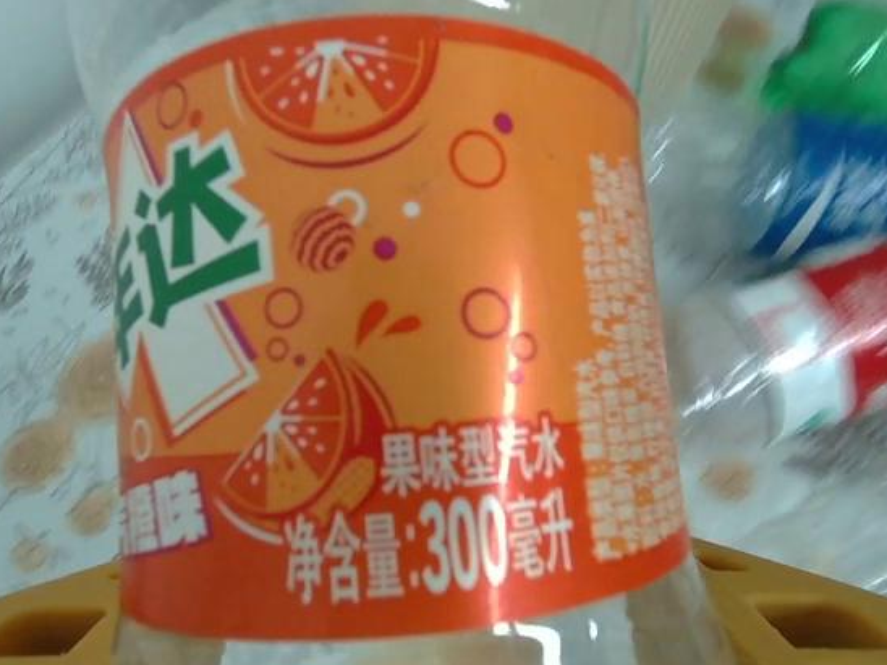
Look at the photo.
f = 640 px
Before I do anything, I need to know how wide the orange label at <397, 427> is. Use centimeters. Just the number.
5.5
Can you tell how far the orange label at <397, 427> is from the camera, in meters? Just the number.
0.051
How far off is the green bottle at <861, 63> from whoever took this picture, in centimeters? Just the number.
28.6
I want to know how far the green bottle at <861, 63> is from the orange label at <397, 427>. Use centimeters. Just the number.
33.7
